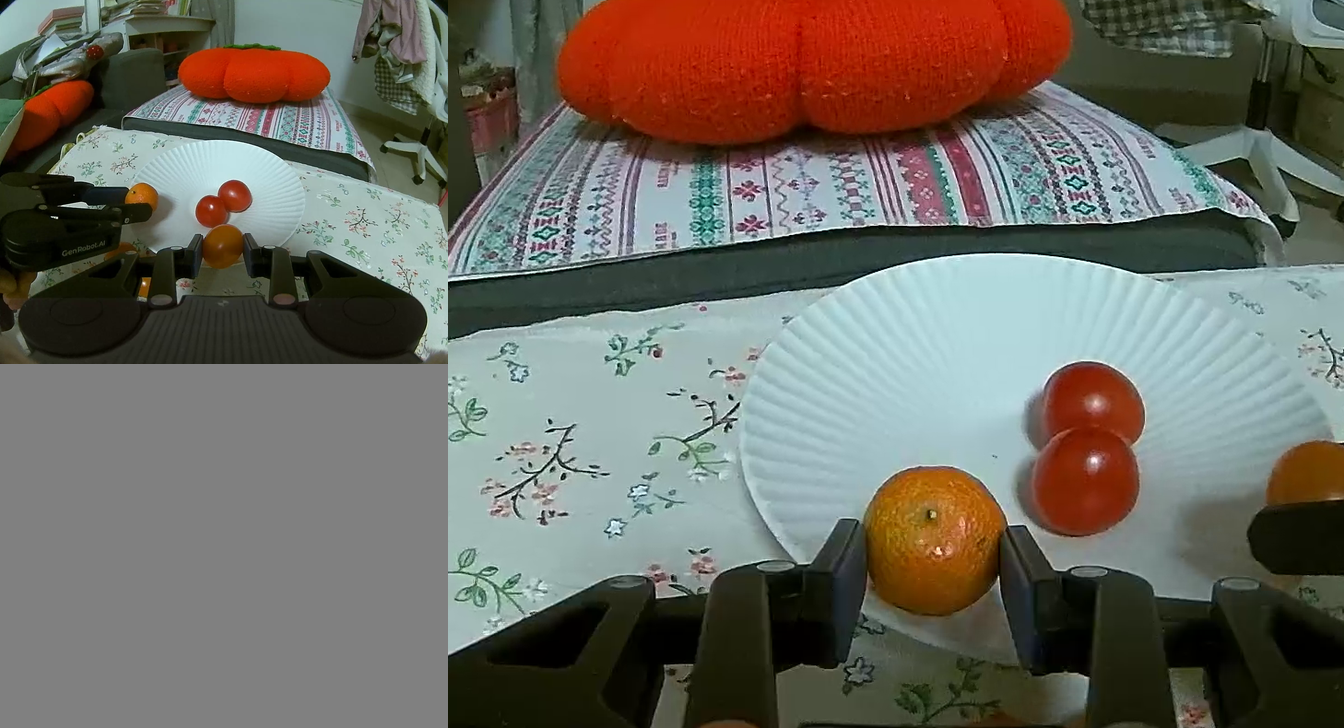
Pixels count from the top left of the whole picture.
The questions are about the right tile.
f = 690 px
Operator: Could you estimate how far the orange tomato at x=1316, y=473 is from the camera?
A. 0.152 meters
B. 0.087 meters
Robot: A.
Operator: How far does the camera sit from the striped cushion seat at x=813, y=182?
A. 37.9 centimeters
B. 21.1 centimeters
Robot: A.
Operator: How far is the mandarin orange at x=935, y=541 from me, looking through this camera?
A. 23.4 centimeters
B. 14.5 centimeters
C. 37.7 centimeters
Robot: B.
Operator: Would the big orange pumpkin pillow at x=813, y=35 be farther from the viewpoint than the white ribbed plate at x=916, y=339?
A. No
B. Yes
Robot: B.
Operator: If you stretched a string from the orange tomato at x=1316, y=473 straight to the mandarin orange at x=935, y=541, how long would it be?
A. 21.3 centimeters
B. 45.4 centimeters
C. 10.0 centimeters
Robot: C.
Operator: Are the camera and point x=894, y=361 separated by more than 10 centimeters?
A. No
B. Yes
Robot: B.
